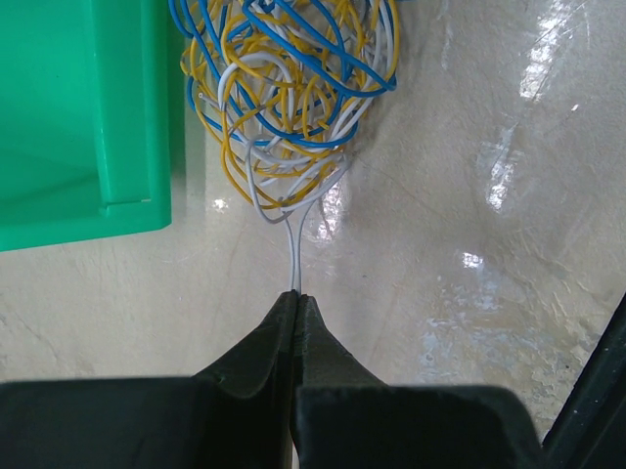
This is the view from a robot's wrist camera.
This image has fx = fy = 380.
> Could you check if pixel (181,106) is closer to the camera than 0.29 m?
Yep.
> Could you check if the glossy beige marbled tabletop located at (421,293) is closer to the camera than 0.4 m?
Yep.
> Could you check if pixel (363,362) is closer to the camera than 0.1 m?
Nope.
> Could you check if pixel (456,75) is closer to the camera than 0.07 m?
Nope.
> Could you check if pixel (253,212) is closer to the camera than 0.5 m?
Yep.
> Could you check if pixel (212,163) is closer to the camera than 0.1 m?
Nope.
